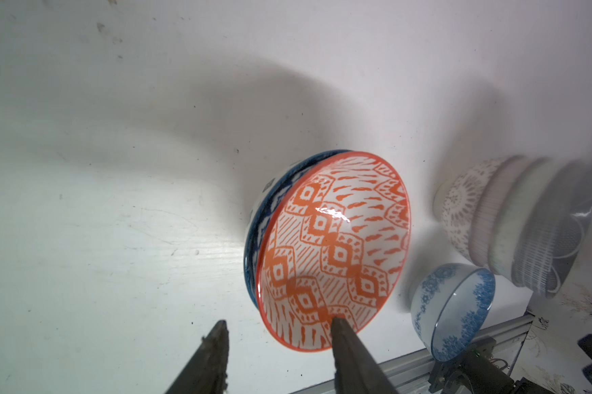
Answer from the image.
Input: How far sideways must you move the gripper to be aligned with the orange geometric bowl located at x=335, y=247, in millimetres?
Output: The horizontal offset in the image from the tool tip to the orange geometric bowl located at x=335, y=247 is 43 mm right.
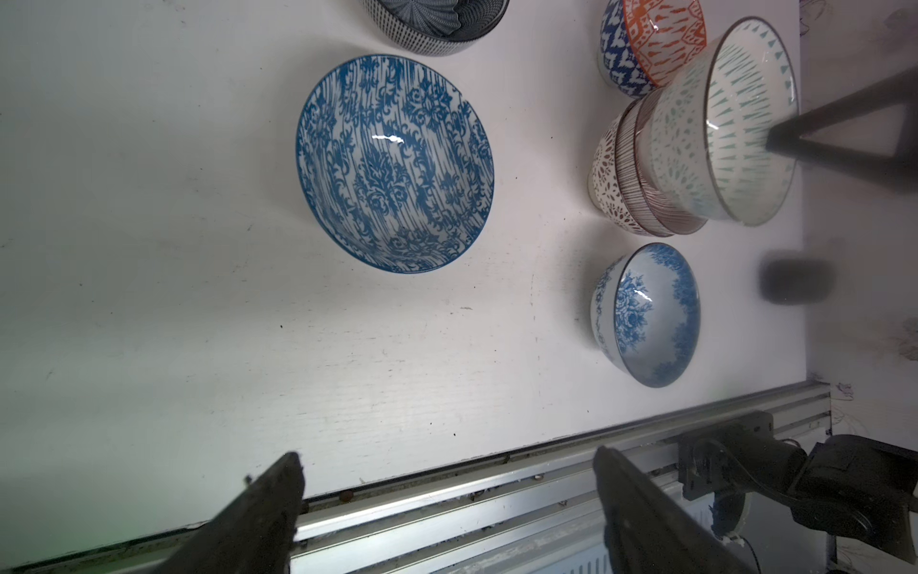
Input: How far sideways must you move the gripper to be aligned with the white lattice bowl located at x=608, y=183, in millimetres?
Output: The horizontal offset in the image from the tool tip to the white lattice bowl located at x=608, y=183 is 127 mm right.
